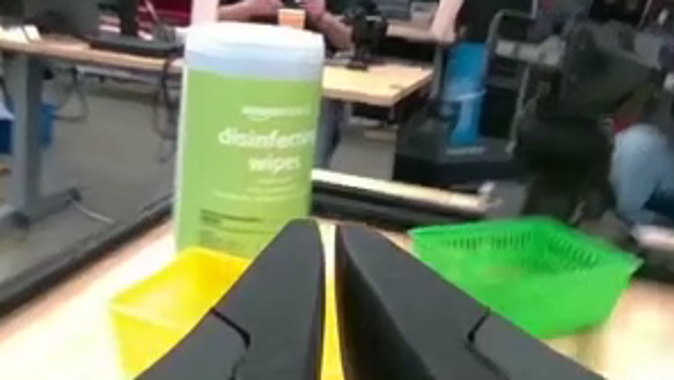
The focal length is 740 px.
Depth to the point at <14, 228>, please.
[A] 284 centimetres
[B] 165 centimetres
[C] 487 centimetres
[A] 284 centimetres
How far back from the lens is the point at <274, 367>?
[A] 7 centimetres
[B] 12 centimetres
[A] 7 centimetres
The point at <556, 362> is how far from the camera?
[A] 13 centimetres
[B] 7 centimetres
[C] 4 centimetres
[D] 24 centimetres
[B] 7 centimetres
What depth would a depth sensor at the camera report for the point at <590, 187>?
[A] 117 centimetres
[B] 183 centimetres
[C] 287 centimetres
[D] 74 centimetres
[D] 74 centimetres
Could you estimate how far the point at <502, 333> is from the camera?
[A] 14 centimetres
[B] 7 centimetres
[C] 4 centimetres
[B] 7 centimetres
closer to camera: the point at <26, 76> or the point at <625, 374>?
[A] the point at <625, 374>
[B] the point at <26, 76>
[A] the point at <625, 374>
If you stretched a string from the point at <274, 367> straight to the point at <625, 374>, how long would it be?
[A] 90 centimetres
[B] 33 centimetres
[C] 55 centimetres
[C] 55 centimetres
